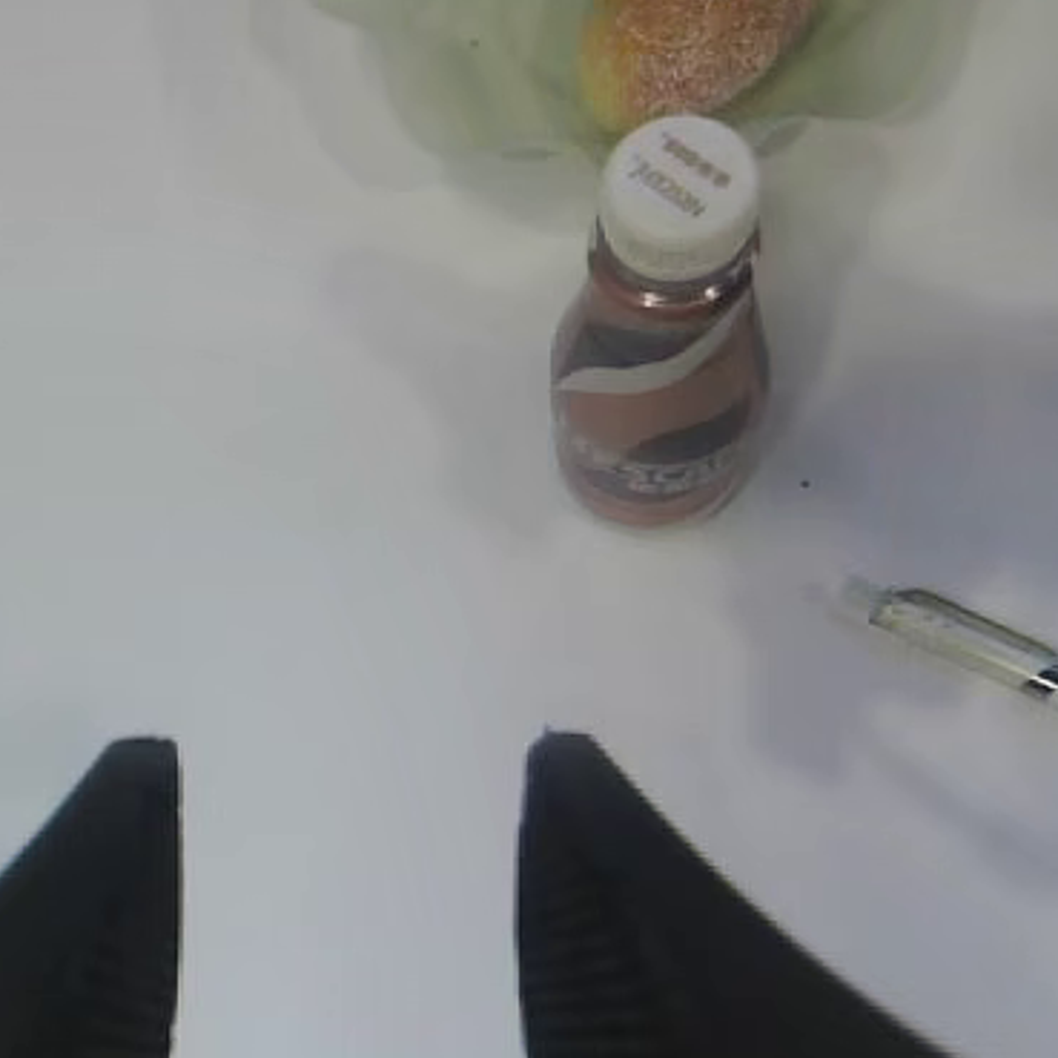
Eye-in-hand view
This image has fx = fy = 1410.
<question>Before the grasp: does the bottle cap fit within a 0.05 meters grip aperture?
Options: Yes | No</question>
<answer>Yes</answer>
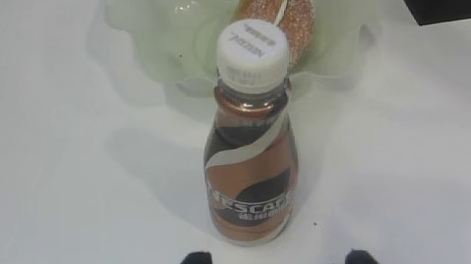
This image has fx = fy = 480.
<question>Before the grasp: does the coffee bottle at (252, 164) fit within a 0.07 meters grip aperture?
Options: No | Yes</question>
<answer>Yes</answer>
